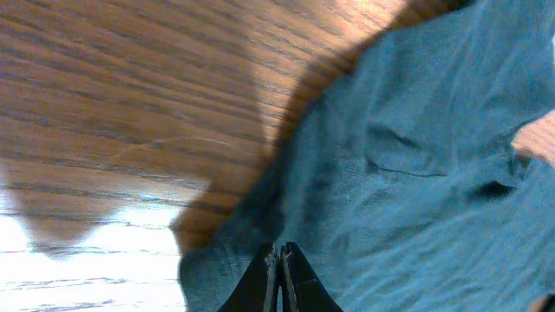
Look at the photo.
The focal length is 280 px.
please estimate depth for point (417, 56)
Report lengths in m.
0.124 m.
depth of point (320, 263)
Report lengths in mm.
That's 143 mm.
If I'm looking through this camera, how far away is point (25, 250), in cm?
8.0 cm or so.
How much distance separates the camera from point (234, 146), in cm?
It's 10.1 cm away.
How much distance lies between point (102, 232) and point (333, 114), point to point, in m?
They're about 0.093 m apart.
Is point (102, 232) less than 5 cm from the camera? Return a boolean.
False
